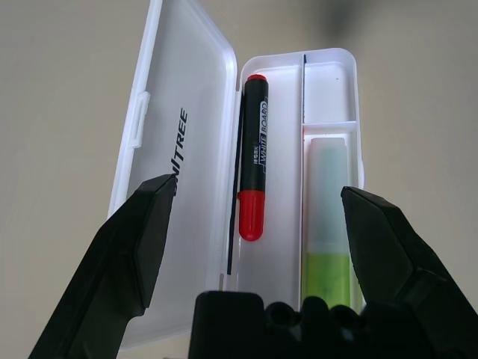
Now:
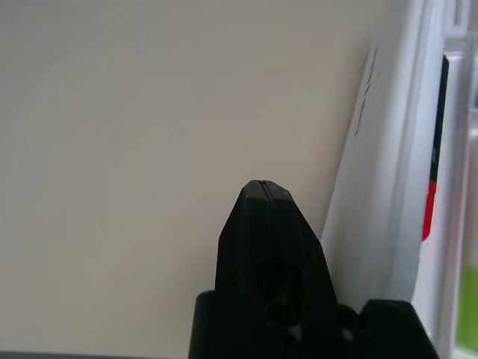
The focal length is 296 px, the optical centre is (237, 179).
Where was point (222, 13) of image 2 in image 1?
[96, 60]
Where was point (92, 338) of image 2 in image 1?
out of view
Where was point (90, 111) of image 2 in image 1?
out of view
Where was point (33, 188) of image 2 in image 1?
out of view
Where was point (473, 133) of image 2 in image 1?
[306, 158]
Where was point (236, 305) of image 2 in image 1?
on the gripper
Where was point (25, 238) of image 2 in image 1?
out of view
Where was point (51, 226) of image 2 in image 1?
out of view
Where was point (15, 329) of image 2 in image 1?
out of view
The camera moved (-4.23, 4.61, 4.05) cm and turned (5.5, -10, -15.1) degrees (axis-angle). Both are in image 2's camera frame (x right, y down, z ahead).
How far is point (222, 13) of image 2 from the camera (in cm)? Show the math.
Match in image 1: (96, 60)
Lens distortion: small
With the camera's turn undone = (96, 60) rotated by (-5.5, 10, 15.1) degrees = (187, 74)
Shift in y = 74 - 13 = 61 px
Pixels from centre = 74 - 179 = -105 px
Depth = (focal length * move down - pixels from centre * move ahead) / shift = (296 * 4.61 - (-105) * 4.05) / 61 = (1364.56 - (-425.25)) / 61 = 1789.81 / 61 = 29.3 cm
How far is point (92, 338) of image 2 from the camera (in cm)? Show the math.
Match in image 1: out of view, so can't triangulate
Depth by eye: about 17.8 cm
